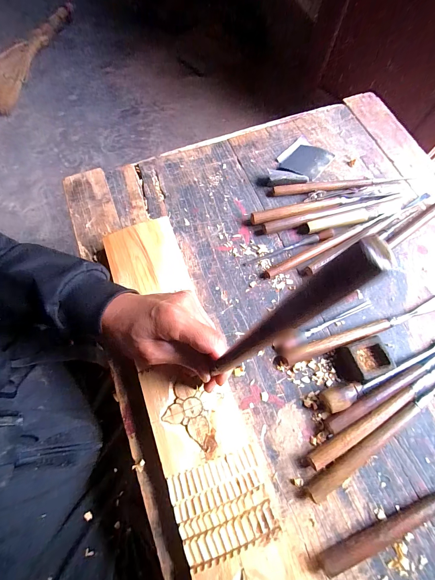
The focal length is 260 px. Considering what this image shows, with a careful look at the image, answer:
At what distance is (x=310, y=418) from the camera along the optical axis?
1.081 ft

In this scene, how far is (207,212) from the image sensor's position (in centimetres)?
43.2

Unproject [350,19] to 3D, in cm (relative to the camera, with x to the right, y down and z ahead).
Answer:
(44.0, -89.7, 87.7)

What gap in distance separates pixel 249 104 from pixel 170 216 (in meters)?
1.28

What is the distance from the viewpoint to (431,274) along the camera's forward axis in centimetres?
40.0

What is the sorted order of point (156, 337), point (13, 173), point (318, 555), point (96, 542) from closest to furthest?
1. point (156, 337)
2. point (318, 555)
3. point (96, 542)
4. point (13, 173)

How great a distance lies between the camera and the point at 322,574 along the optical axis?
277 millimetres

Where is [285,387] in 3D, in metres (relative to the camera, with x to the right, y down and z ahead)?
(0.088, 0.126, 0.341)

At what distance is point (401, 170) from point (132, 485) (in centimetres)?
69.0

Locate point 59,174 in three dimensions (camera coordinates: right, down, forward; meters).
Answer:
(-0.619, -0.454, 1.039)

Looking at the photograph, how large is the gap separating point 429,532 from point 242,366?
0.27 metres

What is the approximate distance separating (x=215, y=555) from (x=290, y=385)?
0.19 m

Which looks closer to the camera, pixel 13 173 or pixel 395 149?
pixel 395 149

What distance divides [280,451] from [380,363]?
0.548ft

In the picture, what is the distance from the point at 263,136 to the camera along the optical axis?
0.49 metres

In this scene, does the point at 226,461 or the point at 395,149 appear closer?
the point at 226,461

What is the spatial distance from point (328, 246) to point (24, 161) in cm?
126.4

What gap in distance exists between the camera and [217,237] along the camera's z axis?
16.39 inches

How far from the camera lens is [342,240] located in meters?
0.41

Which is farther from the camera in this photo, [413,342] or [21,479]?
[413,342]

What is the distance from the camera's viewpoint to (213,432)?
0.30m

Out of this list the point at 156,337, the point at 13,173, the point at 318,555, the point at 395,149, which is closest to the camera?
the point at 156,337

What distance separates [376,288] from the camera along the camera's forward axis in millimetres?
391
